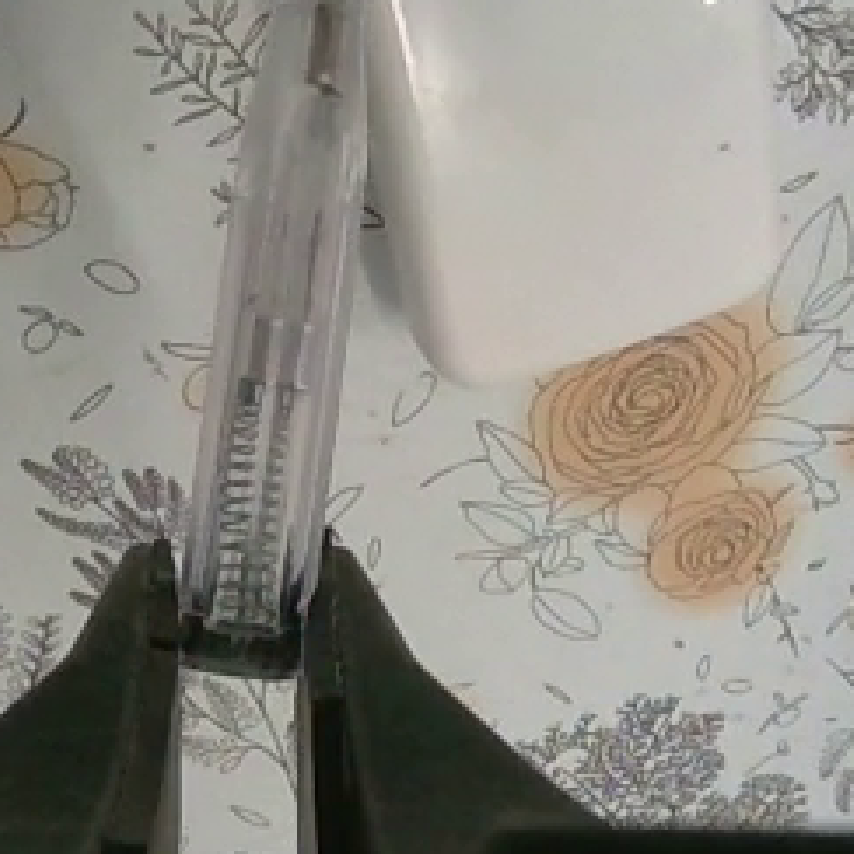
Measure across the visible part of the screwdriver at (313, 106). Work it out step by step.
Actual size ≈ 1.1 cm
Edge pixels: (250, 98), (364, 114)
Size in the image = √((364 - 250)² + (114 - 98)²) = 115 px
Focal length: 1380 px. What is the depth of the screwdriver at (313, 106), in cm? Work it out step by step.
Distance = focal length × actual size / size in the image = 1380 × 1.1 / 115 = 13.2 cm
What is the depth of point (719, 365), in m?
0.233
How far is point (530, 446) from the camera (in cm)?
23.4
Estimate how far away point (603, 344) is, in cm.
20.2
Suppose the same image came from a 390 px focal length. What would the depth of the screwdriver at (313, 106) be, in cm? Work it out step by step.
Distance = focal length × actual size / size in the image = 390 × 1.1 / 115 = 3.7 cm
